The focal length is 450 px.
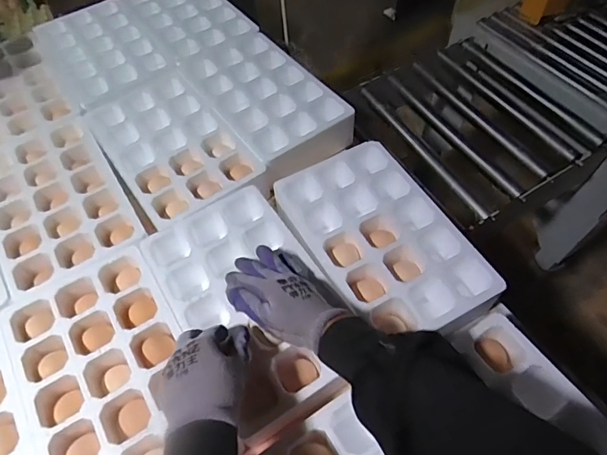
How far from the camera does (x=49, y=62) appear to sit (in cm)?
87.4

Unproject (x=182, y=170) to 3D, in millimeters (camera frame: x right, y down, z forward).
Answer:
(-196, -92, 723)

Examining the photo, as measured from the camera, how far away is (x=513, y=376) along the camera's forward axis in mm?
502

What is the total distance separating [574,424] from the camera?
18.42 inches

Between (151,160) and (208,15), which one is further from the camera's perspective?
(208,15)

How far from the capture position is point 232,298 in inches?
19.83

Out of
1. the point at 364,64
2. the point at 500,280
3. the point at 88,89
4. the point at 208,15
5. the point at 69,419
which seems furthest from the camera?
the point at 364,64

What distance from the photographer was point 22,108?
817 millimetres

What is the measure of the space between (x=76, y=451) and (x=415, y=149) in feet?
2.380

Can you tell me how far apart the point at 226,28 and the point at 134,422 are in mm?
767

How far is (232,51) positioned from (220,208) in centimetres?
39.6

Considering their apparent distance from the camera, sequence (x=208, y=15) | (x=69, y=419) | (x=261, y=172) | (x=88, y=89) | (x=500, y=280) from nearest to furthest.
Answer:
1. (x=69, y=419)
2. (x=500, y=280)
3. (x=261, y=172)
4. (x=88, y=89)
5. (x=208, y=15)

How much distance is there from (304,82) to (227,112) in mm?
154

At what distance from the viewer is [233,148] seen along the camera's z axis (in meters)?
0.728

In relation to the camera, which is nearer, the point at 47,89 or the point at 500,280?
the point at 500,280

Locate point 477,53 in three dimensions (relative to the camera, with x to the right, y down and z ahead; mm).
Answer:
(409, -410, 1049)

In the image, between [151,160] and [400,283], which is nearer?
[400,283]

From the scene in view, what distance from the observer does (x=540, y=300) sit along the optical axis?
1.472 metres

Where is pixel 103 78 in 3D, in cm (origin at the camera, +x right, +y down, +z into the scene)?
(-37.6, -28.1, 84.0)

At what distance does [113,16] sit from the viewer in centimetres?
97.2

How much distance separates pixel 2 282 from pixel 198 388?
0.366m

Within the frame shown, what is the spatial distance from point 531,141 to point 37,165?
91.2cm

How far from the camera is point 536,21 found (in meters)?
1.063
